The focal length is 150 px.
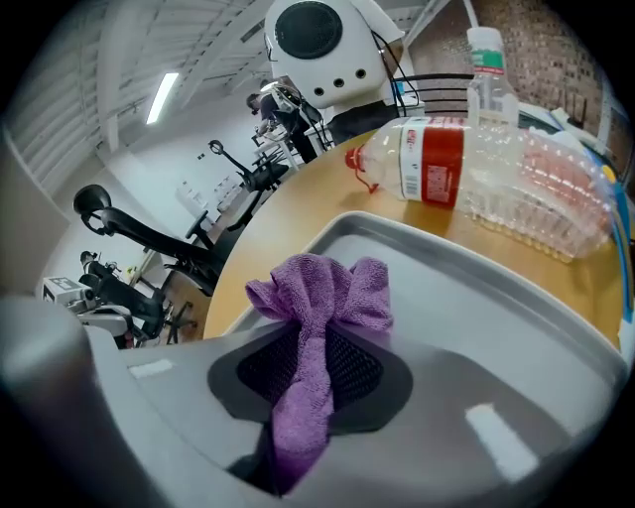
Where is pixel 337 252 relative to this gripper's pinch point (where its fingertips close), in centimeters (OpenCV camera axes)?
(3.0, -5.0, 4.7)

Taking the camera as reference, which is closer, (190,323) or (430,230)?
(430,230)

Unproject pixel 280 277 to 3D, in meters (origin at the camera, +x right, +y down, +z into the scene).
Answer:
(-0.024, 0.019, 0.100)

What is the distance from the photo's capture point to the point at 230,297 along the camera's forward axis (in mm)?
203

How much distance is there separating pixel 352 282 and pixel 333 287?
1.4 centimetres

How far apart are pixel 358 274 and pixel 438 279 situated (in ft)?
0.213

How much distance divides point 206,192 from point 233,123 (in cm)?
209.4

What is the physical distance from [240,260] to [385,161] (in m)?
0.262

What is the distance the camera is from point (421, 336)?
81 millimetres

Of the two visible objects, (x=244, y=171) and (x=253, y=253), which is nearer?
(x=253, y=253)

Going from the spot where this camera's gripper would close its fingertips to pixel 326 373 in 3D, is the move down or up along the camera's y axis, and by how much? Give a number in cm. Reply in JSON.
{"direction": "down", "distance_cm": 3.5}

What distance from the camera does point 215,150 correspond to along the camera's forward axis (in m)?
1.440

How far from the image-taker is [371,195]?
213 millimetres

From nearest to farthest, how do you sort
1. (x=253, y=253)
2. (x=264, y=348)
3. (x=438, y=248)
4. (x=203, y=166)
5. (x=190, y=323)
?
(x=264, y=348) → (x=438, y=248) → (x=253, y=253) → (x=190, y=323) → (x=203, y=166)

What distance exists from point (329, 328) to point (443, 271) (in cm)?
9.8

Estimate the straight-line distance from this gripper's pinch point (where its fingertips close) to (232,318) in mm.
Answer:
133

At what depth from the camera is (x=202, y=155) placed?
2.819 metres

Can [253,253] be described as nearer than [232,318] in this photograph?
No

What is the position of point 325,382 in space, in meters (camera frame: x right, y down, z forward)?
(0.007, 0.093, 0.083)

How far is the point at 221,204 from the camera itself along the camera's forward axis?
3.277 metres

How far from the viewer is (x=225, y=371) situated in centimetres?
4.4

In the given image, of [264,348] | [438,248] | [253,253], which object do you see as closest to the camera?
[264,348]

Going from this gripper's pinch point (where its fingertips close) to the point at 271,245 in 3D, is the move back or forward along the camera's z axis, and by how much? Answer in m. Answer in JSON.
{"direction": "forward", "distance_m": 0.132}

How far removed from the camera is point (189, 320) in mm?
1333

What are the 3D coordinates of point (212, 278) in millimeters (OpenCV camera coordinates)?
(-501, 143, 638)

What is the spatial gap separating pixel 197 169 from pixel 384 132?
14.242ft

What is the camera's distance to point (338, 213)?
218mm
